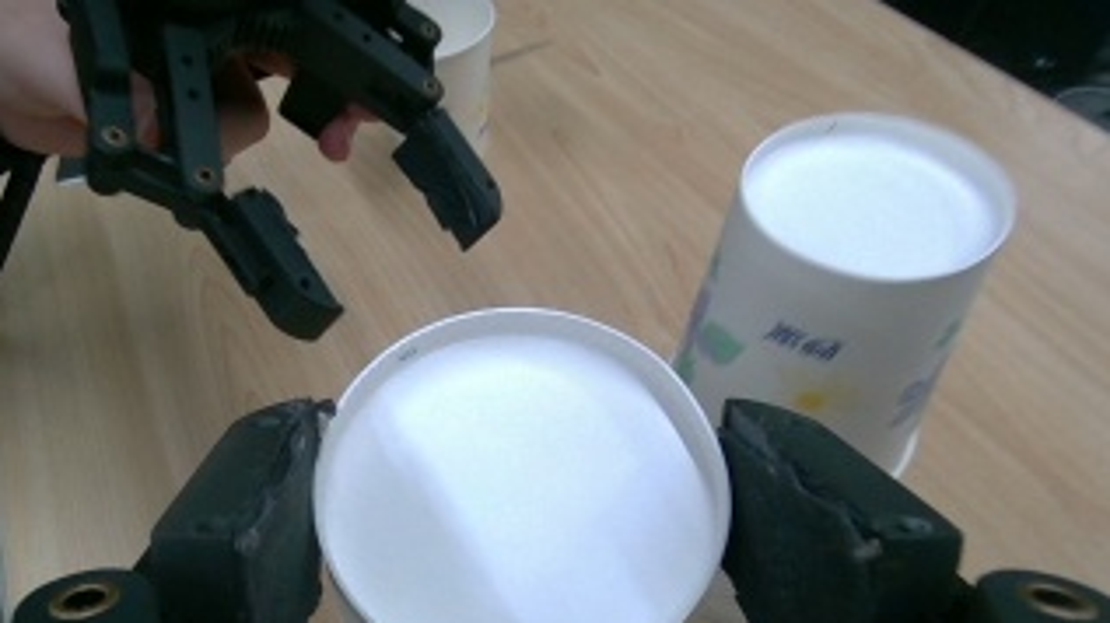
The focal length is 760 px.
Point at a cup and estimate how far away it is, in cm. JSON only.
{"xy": [870, 225], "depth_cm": 16.1}
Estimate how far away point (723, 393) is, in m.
0.19
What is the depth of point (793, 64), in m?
0.47
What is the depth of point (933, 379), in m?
0.18
